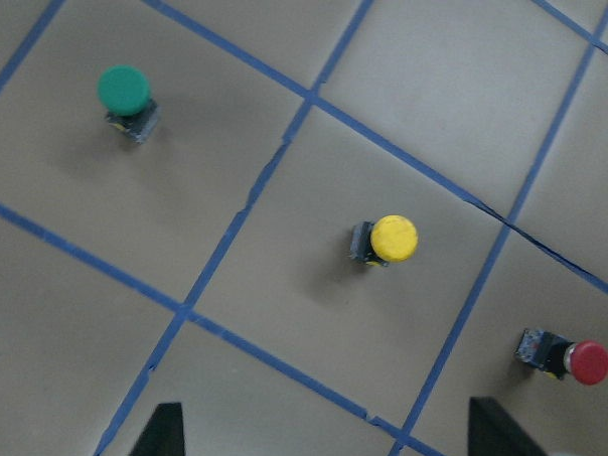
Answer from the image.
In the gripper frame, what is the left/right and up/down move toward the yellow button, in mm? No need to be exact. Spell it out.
right: seventy-two millimetres / up: thirty-eight millimetres
